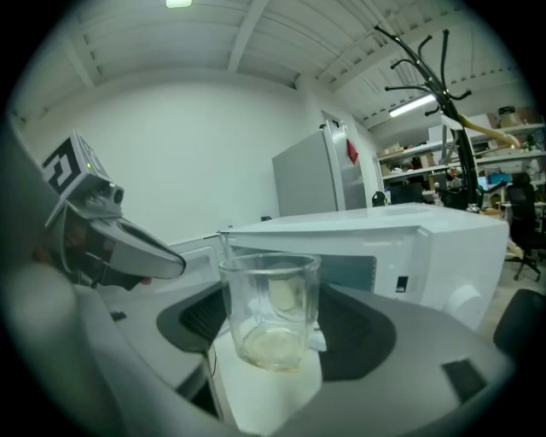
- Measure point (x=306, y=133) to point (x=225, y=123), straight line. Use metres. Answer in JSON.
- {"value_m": 0.942}
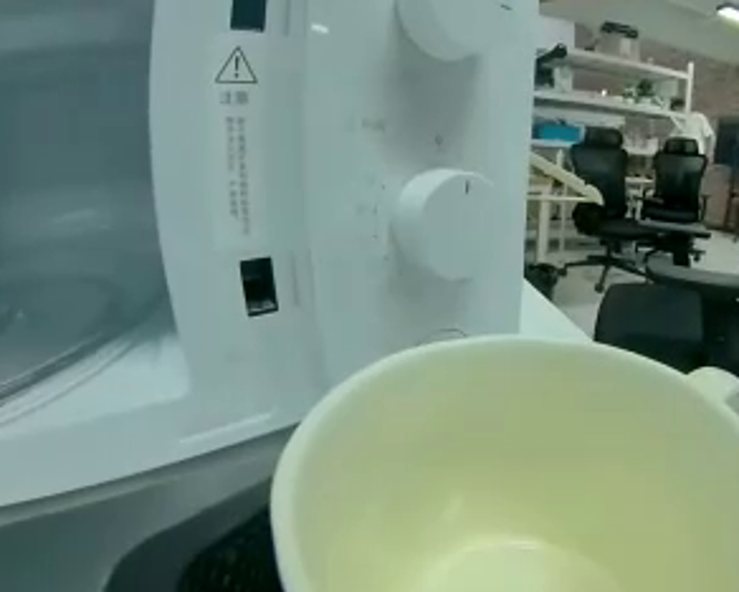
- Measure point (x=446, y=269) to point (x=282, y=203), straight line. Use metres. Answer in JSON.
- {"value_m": 0.065}
